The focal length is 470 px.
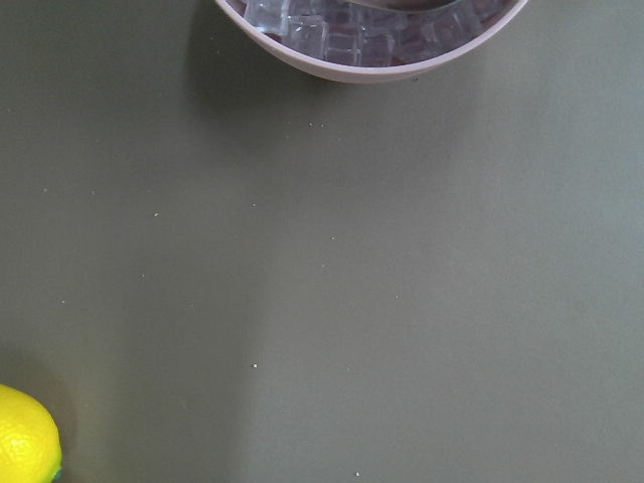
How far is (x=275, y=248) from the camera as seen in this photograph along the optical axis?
0.327 metres

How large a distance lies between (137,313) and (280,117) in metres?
0.170

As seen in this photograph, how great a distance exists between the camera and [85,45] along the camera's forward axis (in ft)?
1.056

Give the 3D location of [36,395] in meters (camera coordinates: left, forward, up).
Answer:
(0.200, 0.324, -0.109)

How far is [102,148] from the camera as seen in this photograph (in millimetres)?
323

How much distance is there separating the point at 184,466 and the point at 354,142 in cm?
25.8

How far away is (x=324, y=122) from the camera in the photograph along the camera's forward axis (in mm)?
327

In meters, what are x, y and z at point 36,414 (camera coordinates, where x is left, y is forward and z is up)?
(0.185, 0.300, -0.113)

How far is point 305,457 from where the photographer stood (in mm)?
329

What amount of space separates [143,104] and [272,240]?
5.14 inches

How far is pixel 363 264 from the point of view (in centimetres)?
32.9

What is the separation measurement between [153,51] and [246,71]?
2.58 inches

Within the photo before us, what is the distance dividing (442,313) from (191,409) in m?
0.189

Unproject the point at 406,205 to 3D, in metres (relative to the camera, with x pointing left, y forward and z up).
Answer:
(-0.059, 0.329, 0.024)

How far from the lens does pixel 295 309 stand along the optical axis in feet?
1.076

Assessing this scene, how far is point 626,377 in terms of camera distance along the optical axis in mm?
334

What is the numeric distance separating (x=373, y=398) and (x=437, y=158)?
0.578 ft

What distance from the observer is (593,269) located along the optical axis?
13.10 inches
